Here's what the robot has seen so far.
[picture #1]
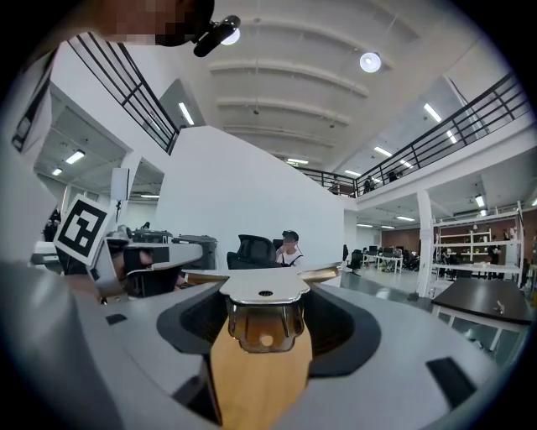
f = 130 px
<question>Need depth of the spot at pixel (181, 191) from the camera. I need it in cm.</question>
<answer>221</answer>
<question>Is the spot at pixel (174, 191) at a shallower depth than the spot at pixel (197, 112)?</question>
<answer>Yep</answer>
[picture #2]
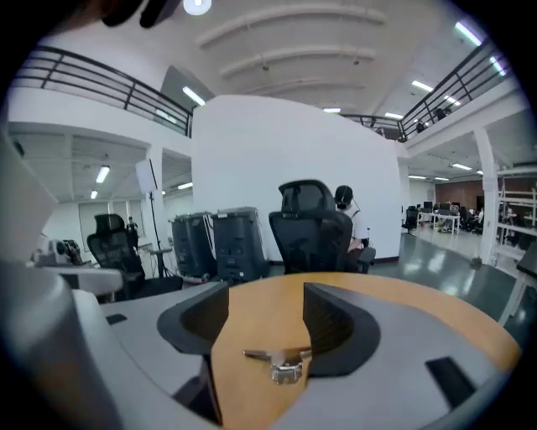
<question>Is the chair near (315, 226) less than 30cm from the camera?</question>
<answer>Nope</answer>
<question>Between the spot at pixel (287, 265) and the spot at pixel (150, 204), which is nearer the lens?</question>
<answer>spot at pixel (287, 265)</answer>
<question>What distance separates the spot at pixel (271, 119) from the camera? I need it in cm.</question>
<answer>184</answer>
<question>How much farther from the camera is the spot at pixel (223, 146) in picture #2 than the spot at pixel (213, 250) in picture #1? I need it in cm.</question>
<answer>39</answer>
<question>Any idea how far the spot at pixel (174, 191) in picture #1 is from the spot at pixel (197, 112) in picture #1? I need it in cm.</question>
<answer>313</answer>
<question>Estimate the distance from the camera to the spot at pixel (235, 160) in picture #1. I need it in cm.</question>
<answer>237</answer>
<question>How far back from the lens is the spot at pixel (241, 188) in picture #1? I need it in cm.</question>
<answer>230</answer>
